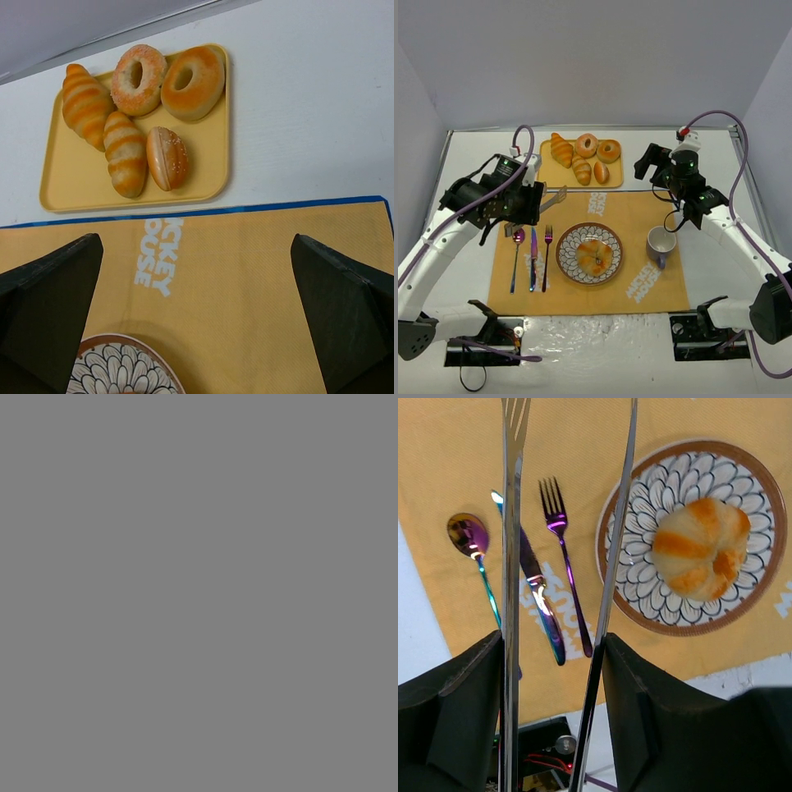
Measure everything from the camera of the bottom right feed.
Distance from the fingertips to the bread at (702,549): 8.9 in.
Measured along the approach axis, the fingertips are short of the plate at (771,497) by 8.4 in.
With respect to the gripper tips, the lateral displacement of the plate at (771,497) is 8.6 in right.
